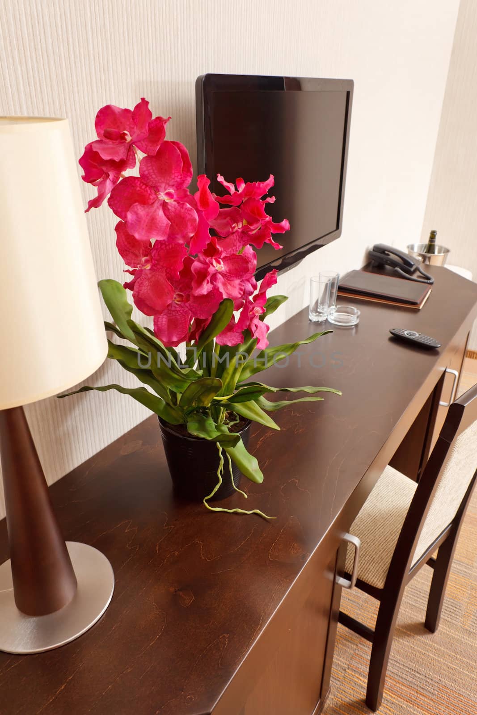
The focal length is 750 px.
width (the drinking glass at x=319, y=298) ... 0.05m
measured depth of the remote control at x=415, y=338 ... 1.88m
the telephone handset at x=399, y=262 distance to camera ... 2.45m
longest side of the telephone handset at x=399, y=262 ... 0.23m
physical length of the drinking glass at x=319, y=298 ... 0.12m
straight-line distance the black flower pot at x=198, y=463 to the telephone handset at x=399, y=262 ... 1.39m
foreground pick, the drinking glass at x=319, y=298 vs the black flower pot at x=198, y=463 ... the black flower pot
